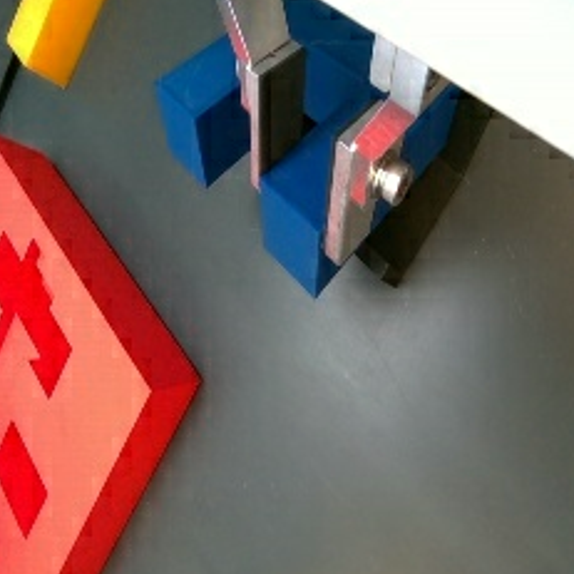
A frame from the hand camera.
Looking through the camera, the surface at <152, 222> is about 30 centimetres away.
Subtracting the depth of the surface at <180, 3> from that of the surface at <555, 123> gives -24 centimetres.
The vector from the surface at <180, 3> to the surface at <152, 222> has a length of 13 centimetres.
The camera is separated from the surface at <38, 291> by 32 centimetres.
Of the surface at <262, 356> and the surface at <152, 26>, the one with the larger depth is the surface at <152, 26>.
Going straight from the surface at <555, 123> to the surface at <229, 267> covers 22 centimetres.
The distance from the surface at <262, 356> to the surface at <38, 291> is 21 centimetres.
